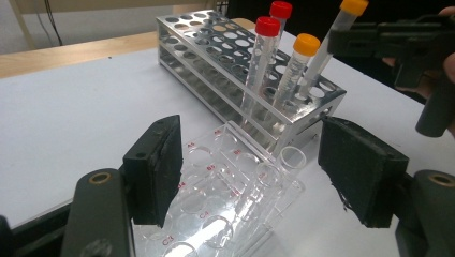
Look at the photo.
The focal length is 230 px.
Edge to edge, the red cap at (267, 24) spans 0.020 metres.
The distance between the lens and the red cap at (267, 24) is 0.195 metres.
